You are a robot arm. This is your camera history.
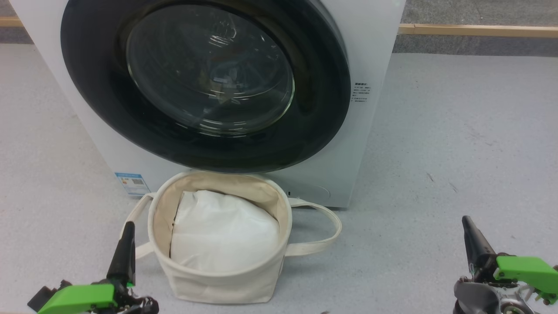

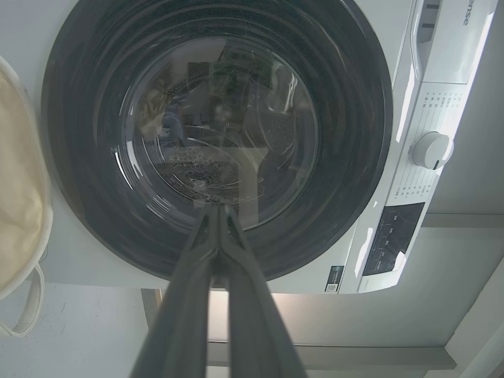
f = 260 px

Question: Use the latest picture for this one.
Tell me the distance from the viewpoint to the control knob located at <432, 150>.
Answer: 409 millimetres

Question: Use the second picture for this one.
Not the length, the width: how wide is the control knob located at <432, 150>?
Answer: 53 millimetres

